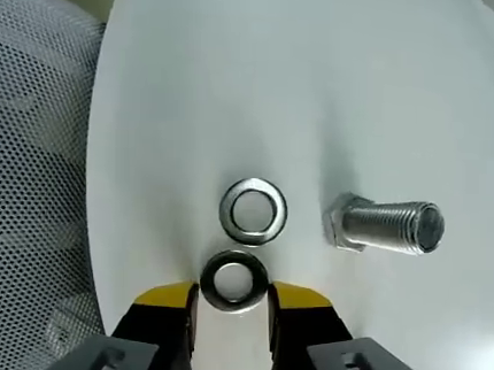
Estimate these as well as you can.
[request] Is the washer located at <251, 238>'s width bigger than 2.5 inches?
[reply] no
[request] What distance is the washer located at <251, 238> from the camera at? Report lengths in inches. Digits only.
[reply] 5
